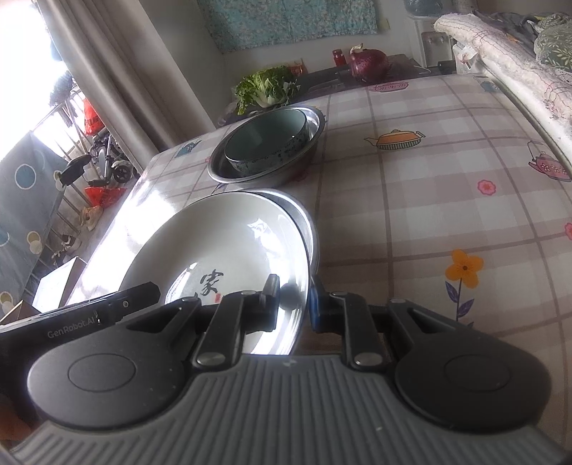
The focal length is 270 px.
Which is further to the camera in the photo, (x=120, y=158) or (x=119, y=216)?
(x=120, y=158)

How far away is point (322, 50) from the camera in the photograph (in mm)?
1748

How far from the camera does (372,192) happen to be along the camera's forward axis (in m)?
0.277

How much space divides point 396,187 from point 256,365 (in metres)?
0.256

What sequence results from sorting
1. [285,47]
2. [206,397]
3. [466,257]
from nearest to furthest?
1. [206,397]
2. [466,257]
3. [285,47]

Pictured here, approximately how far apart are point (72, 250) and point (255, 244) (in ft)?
7.783

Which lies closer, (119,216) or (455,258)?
(455,258)

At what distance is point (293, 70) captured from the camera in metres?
1.913

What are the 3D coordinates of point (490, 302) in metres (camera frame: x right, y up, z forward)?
(0.155, -0.065, 0.156)

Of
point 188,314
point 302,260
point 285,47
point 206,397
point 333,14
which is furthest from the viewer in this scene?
point 285,47

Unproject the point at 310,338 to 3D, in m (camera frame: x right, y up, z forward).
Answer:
(0.016, -0.093, 0.195)

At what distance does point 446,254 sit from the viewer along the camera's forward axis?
199 millimetres

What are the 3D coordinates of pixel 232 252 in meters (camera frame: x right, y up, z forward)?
(-0.044, -0.026, 0.200)

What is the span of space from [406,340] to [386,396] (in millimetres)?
24

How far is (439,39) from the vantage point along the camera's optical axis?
127.3cm

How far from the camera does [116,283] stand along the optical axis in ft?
1.146

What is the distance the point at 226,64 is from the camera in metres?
1.923

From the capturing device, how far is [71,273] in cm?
63.2

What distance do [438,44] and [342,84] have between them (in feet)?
4.492

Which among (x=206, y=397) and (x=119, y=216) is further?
(x=119, y=216)

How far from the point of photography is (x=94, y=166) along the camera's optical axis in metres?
1.798

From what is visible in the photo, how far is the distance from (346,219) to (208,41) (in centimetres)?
213.9

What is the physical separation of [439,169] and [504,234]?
10.8 centimetres
